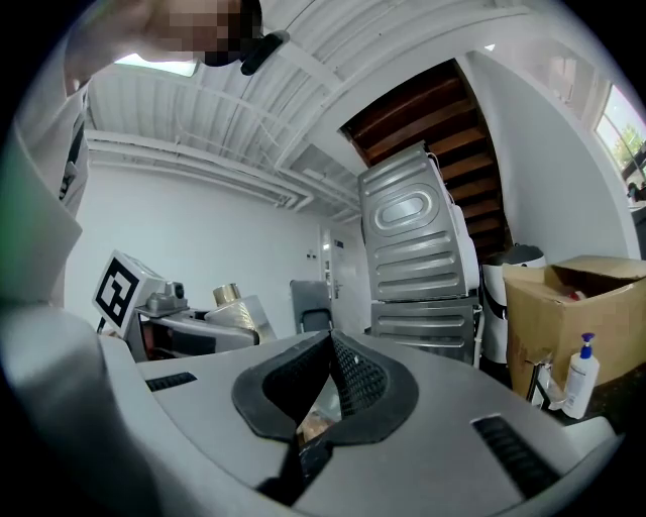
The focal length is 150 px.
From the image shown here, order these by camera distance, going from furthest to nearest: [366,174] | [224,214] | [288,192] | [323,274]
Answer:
[323,274]
[288,192]
[224,214]
[366,174]

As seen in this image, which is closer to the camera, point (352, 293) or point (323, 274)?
point (323, 274)

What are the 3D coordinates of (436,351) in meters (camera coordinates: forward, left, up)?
(0.523, -0.477, -0.416)

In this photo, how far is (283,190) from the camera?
189.7 cm

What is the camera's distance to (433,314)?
56.6cm

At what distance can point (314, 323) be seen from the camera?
6.173 ft

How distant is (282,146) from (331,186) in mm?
792

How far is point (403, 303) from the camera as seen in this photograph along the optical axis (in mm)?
674

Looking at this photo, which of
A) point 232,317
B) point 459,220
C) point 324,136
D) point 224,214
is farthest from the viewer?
point 224,214

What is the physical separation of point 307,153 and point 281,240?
1.199 meters

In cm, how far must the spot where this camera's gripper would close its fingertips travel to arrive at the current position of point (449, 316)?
68.6

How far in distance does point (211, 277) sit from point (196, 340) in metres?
1.711

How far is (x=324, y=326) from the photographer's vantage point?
197.2 centimetres

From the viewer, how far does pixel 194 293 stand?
1.223 meters

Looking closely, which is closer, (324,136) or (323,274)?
(324,136)

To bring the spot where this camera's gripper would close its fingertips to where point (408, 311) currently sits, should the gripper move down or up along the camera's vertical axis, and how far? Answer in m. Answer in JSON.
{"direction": "down", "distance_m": 0.203}

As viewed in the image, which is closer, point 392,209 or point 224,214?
point 392,209

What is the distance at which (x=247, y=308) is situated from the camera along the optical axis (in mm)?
134

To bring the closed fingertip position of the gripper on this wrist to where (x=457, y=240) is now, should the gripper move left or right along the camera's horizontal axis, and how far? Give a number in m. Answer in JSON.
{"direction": "right", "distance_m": 0.556}

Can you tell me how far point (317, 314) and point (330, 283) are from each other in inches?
23.38

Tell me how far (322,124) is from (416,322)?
5.366 feet

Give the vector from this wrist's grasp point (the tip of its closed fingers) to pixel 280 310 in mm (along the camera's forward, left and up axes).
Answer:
(1724, 605, -623)

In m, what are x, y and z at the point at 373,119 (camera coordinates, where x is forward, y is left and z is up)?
(1.106, -0.428, 1.292)

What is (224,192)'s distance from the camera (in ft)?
5.371

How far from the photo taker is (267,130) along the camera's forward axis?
128.6cm

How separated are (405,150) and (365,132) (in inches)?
30.86

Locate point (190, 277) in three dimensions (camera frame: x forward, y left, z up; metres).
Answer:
(1.228, 1.399, -0.201)
